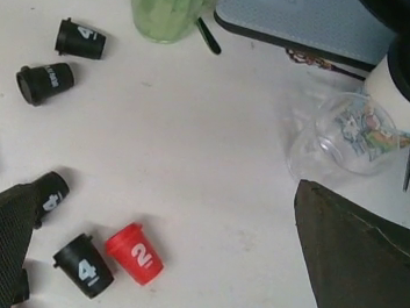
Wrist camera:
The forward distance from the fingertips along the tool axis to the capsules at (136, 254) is 7cm.
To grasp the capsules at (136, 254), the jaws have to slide left.
